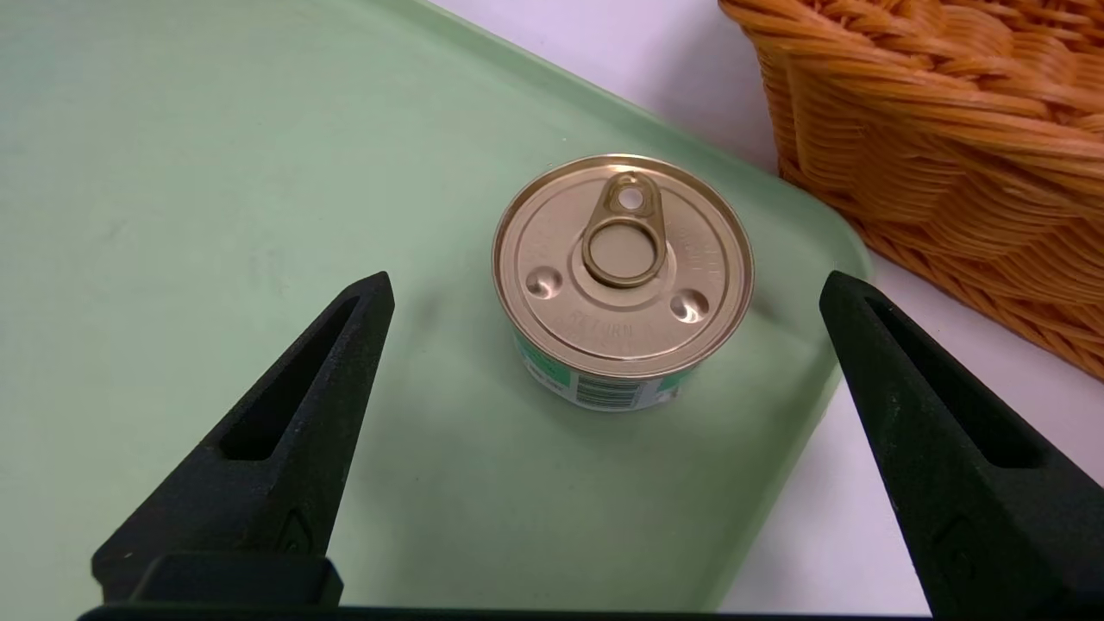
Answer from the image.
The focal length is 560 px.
- Is the gold pull-tab lid small enough across to fit a 3.2 centimeters opening?
A. Yes
B. No
- A.
- What's the camera's distance to the gold pull-tab lid?
A. 15 centimeters
B. 23 centimeters
- A.
- Work out how far the orange basket located at <937, 96> is from the small tin can located at <623, 248>.
A. 7 centimeters
B. 3 centimeters
- A.
